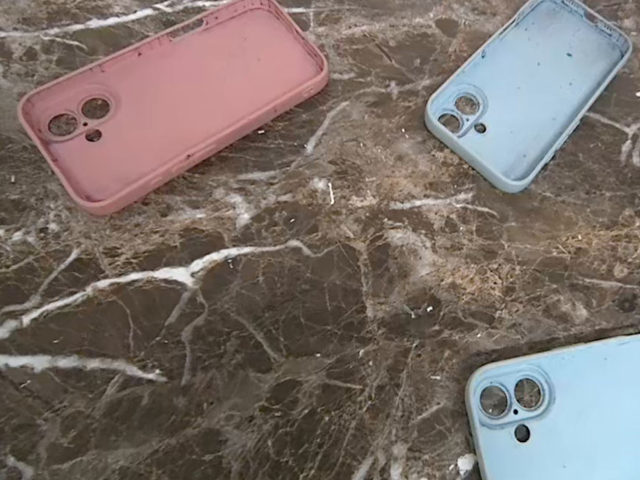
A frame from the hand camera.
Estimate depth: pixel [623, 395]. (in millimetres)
213 millimetres
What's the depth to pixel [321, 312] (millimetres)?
244 millimetres
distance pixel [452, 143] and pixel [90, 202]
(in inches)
7 inches
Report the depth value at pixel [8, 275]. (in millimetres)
263 millimetres
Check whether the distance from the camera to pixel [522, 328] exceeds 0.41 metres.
no
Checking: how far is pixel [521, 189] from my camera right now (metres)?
0.26 metres
